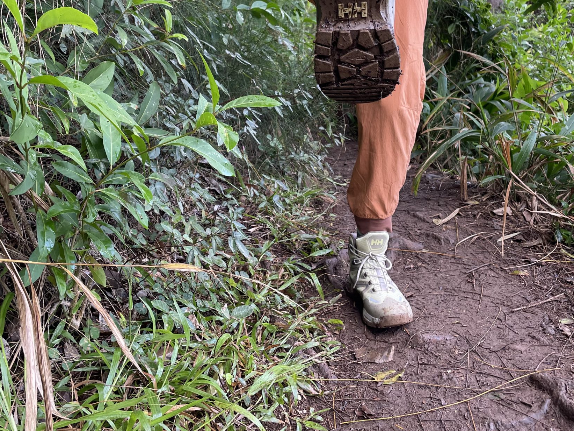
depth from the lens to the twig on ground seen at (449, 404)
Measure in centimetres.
around 100.9 cm

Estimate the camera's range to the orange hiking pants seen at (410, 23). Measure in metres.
around 1.189 m

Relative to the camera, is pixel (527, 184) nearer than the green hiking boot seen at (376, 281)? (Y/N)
N

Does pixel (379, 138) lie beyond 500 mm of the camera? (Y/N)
Y

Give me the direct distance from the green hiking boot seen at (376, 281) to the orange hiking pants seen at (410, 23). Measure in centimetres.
around 47.9 cm

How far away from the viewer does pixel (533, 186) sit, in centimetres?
around 164.6 cm

